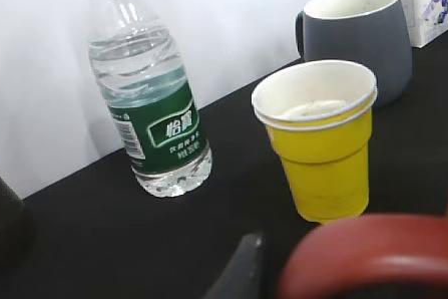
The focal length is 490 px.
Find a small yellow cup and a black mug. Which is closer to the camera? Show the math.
Small yellow cup: at (323, 140), depth ≈ 26.9 cm
Black mug: at (359, 29), depth ≈ 39.3 cm
Comparison: 26.9 < 39.3
Closer to the camera: small yellow cup
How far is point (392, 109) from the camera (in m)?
0.418
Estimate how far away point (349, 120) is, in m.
0.266
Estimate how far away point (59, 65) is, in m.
0.401
